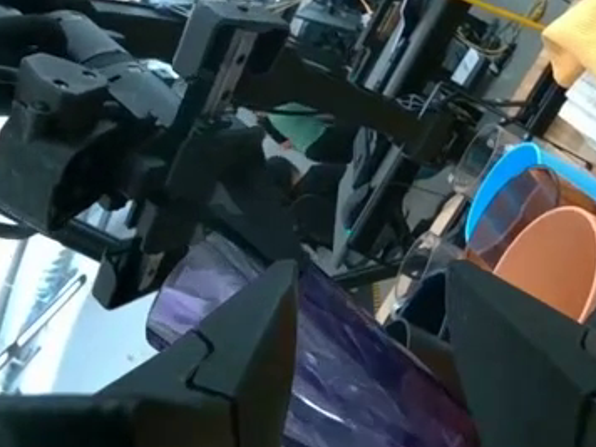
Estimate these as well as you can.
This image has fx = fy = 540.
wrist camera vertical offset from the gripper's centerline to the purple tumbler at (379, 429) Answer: Down 136 mm.
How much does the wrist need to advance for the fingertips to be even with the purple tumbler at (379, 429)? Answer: About 98 mm.
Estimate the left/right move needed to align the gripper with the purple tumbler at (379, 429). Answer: Right 14 mm.
